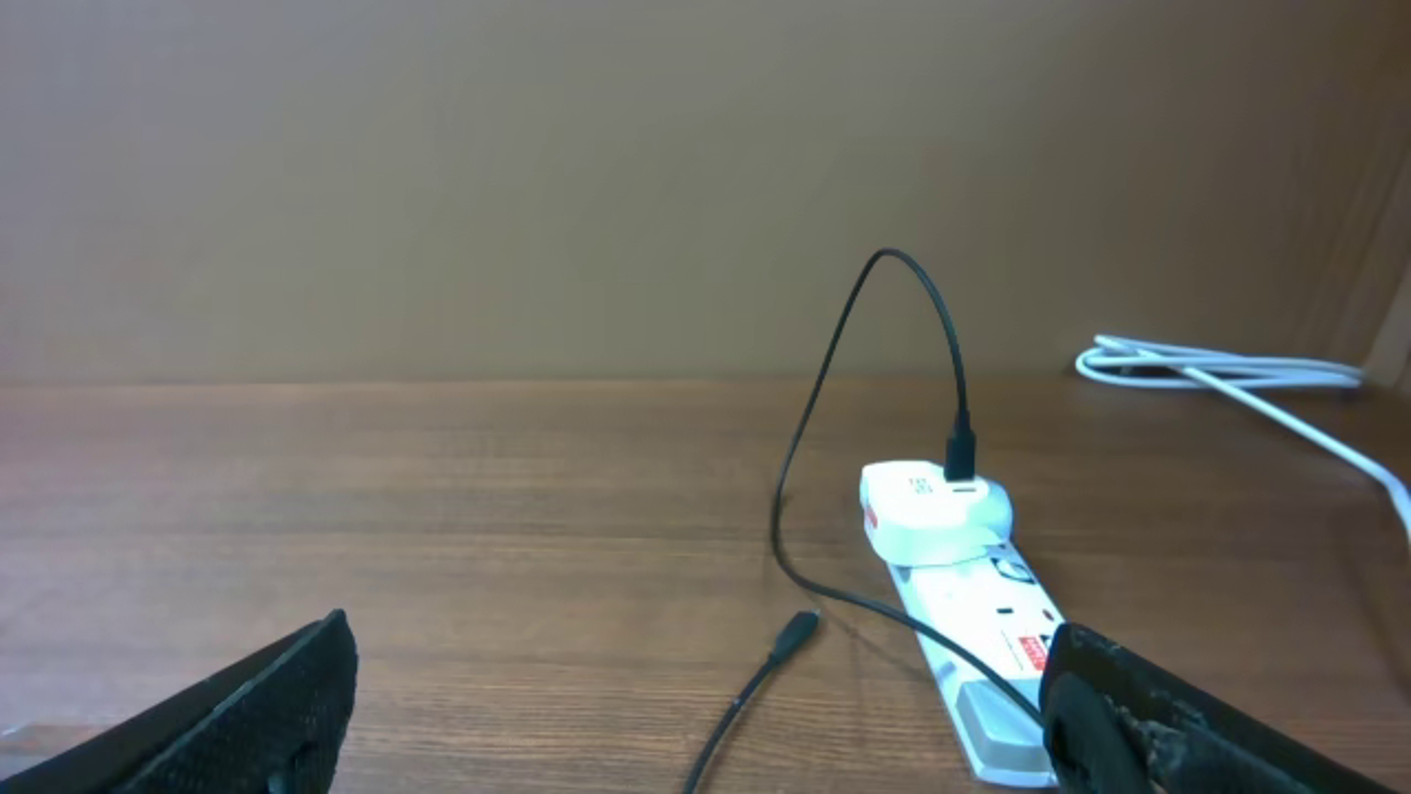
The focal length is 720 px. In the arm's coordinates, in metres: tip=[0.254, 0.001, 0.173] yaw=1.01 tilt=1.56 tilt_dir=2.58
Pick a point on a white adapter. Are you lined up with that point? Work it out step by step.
White adapter: at (938, 521)
Going straight down, the gripper lands: below the picture
Gap right in the picture ≈ 0.109 m
Gap up in the picture ≈ 0.212 m
Picture right, in the arm's axes = (cos(yaw), sin(yaw)) = (cos(1.01), sin(1.01)) = (0.532, 0.847)
Picture up, in the arm's axes = (-sin(yaw), cos(yaw)) = (-0.847, 0.532)
Move = gap right · picture right + gap up · picture up = 0.109 · (0.532, 0.847) + 0.212 · (-0.847, 0.532) = (-0.122, 0.205) m
Target = tip + move = (0.254, 0.001) + (-0.122, 0.205) = (0.132, 0.206) m
Length of the move = √((-0.122)² + 0.205²) = 0.239 m
Lined up (within 0.02 m)? 0.239 ≥ 0.02, so no
